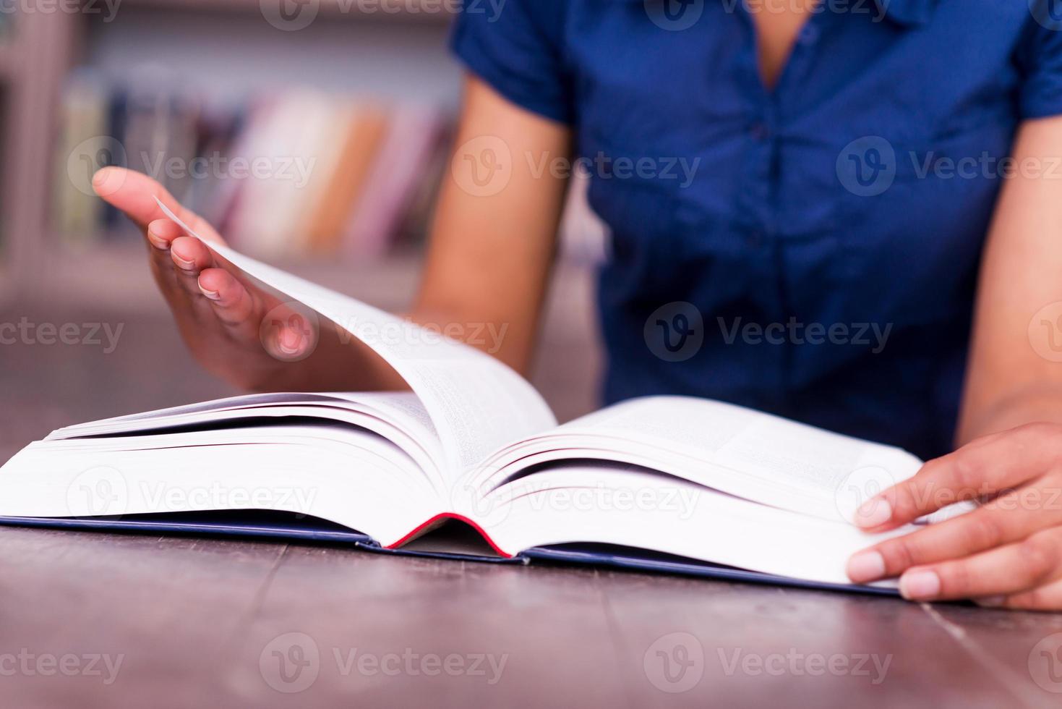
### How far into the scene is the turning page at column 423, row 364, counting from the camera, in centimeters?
It's about 53.3 cm away.

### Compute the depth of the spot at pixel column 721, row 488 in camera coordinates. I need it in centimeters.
Its depth is about 48.8 cm.

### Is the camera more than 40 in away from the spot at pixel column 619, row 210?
No

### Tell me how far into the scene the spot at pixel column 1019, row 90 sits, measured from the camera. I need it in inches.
Approximately 26.7 in.

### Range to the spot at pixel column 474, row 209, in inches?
That's 30.6 in.

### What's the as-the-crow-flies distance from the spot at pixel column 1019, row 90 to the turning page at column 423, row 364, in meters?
0.308 m or so.

